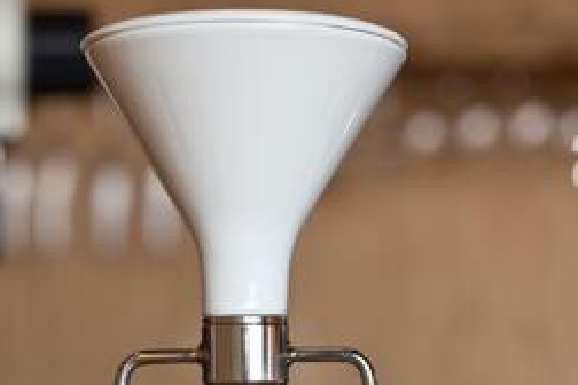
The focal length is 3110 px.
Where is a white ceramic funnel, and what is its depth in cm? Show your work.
Location: (246, 127)
Edges: (244, 10), (248, 312)
Size in pixels = √((248 - 244)² + (312 - 10)²) = 302 px
Real size ≈ 10.0 cm
Depth = focal length × real size / size in pixels = 3110 × 10.0 / 302 = 103.0 cm
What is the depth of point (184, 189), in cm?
103.8
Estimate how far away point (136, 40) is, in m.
1.02
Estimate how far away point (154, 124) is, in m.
1.03
